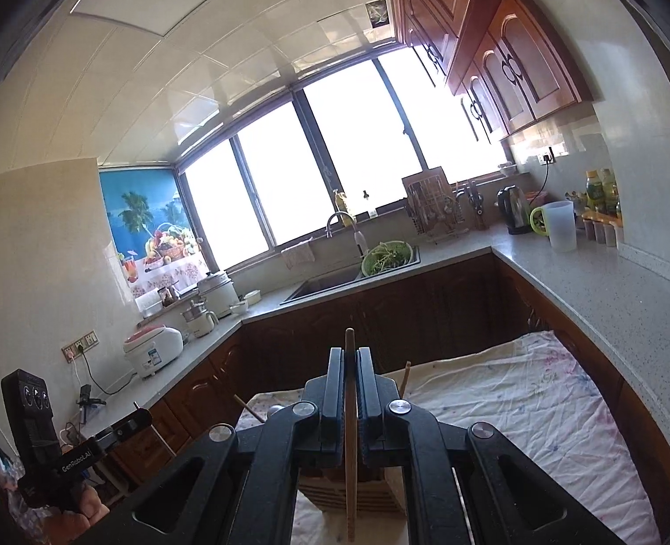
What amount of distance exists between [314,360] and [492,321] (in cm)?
99.0

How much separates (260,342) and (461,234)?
134.7 cm

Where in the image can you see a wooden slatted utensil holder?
(354, 494)

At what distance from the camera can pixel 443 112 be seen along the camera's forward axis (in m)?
1.579

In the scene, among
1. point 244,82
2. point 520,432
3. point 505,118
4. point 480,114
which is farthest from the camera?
point 244,82

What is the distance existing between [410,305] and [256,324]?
875mm

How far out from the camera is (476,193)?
1331mm

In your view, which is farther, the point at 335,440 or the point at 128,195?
the point at 128,195

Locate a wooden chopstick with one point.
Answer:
(351,445)

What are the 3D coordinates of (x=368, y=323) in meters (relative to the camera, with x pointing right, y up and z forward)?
(0.170, -0.258, 1.341)

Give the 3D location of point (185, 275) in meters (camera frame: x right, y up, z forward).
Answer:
(-1.267, -0.010, 2.041)

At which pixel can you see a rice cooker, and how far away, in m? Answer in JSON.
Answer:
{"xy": [154, 346], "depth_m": 1.115}

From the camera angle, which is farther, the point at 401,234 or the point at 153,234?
the point at 153,234

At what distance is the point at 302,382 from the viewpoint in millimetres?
1551

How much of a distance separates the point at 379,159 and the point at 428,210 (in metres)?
0.614

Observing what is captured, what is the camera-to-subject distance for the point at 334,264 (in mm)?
1868

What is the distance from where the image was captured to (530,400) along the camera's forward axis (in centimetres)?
33.6

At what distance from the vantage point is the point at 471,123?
53.48 inches

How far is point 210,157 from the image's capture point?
7.014ft

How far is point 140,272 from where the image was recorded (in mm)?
1620
